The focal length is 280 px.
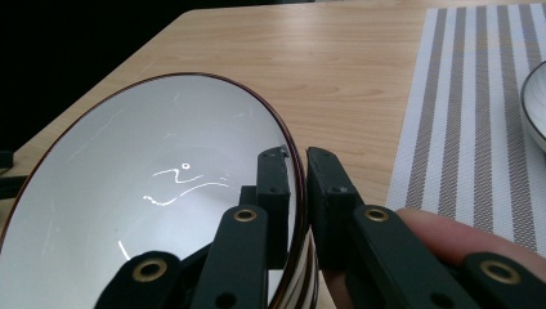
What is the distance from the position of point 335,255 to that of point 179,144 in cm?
13.2

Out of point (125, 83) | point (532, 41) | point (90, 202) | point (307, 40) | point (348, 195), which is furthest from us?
point (125, 83)

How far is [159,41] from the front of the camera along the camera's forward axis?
0.563 meters

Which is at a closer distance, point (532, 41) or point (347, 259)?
point (347, 259)

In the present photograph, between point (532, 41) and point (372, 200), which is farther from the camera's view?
point (532, 41)

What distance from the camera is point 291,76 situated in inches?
14.68

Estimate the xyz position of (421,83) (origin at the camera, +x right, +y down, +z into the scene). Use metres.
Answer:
(0.164, -0.078, 0.306)

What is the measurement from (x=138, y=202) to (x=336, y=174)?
0.143 m

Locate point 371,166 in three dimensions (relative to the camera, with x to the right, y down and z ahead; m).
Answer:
(0.089, 0.011, 0.251)

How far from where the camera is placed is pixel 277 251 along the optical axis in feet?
0.248

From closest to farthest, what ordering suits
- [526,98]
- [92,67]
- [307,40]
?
[526,98] → [307,40] → [92,67]

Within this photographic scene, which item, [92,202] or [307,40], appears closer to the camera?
[92,202]

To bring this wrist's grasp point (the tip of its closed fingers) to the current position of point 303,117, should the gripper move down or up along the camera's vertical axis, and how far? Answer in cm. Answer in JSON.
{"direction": "up", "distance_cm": 4.7}

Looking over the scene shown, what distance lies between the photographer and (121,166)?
175 mm

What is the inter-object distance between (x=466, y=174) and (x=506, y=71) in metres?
0.149

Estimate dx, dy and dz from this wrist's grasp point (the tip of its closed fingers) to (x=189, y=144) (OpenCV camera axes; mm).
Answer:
(-61, -13, 66)

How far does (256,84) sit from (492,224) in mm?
293

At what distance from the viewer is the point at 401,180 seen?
234mm

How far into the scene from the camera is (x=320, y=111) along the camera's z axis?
1.031 feet

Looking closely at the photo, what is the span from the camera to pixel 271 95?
355 millimetres

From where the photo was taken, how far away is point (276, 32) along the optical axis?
46.9cm

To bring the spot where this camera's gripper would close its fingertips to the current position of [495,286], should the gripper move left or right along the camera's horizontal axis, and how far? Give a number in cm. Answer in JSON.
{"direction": "right", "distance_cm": 3.1}

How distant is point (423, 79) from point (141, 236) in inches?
12.39

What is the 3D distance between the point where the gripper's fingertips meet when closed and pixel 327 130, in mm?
188

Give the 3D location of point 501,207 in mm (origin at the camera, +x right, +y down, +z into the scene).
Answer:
(166, 39, 201)

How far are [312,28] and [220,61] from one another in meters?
0.156

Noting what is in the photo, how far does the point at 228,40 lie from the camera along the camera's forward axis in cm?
49.1
